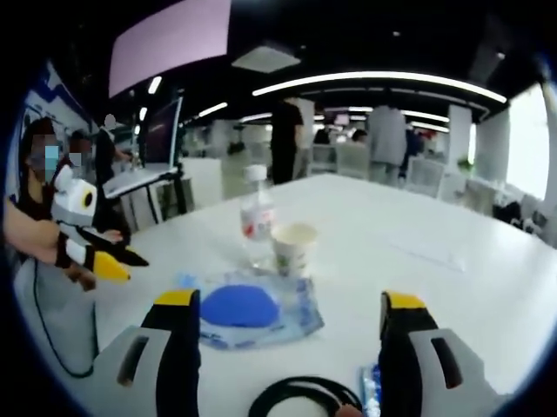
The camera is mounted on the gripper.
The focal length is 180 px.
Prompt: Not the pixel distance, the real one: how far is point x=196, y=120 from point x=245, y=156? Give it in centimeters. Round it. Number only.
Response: 184

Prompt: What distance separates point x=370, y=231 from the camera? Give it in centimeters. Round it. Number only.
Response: 44

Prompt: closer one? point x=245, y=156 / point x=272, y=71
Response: point x=272, y=71

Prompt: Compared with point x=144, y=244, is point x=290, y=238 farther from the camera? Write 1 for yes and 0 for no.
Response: 0

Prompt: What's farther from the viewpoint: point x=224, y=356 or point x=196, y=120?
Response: point x=196, y=120

